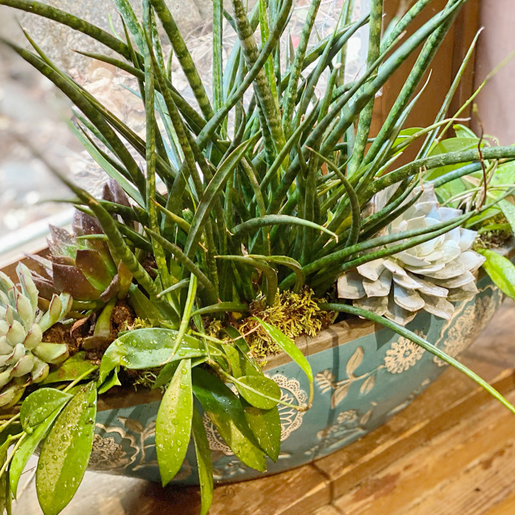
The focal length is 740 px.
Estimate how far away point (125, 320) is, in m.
0.58
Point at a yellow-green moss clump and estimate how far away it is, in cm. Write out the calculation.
Position in the image: (280, 317)
Endpoints: (210, 334), (331, 312)
Size in pixels = sqrt((331 - 210)**2 + (334 - 312)**2) = 123 px
Physical size ~ 9.8 cm
Depth = focal length * physical size / size in pixels = 740 * 9.8 / 123 = 59.0 cm
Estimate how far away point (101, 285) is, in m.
0.57
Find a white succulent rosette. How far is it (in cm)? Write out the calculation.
Position in the image: (417, 266)
Endpoints: (363, 308), (462, 228)
Size in pixels = sqrt((462 - 363)**2 + (308 - 228)**2) = 127 px
Physical size ~ 10.3 cm
Depth = focal length * physical size / size in pixels = 740 * 10.3 / 127 = 60.0 cm
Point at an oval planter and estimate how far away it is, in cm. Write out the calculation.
Position in the image: (337, 408)
Endpoints: (93, 469), (501, 299)
Size in pixels = sqrt((501 - 93)**2 + (469 - 299)**2) = 442 px
Physical size ~ 36.6 cm
Depth = focal length * physical size / size in pixels = 740 * 36.6 / 442 = 61.3 cm
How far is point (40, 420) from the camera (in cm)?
52.4
